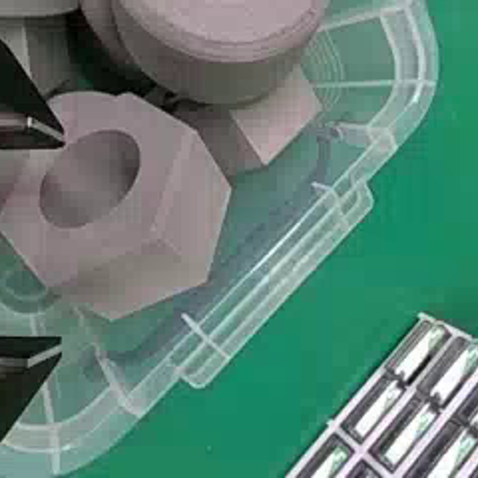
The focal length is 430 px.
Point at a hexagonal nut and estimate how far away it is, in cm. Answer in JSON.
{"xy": [112, 216], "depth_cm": 16.8}
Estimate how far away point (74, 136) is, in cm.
19.6
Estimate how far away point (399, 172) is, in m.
0.428
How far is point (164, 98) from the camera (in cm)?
24.4
